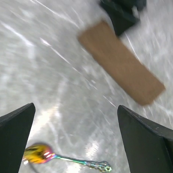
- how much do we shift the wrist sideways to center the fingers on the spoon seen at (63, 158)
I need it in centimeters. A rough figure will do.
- Left 4 cm
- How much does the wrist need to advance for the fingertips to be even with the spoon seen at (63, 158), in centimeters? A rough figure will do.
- 1 cm
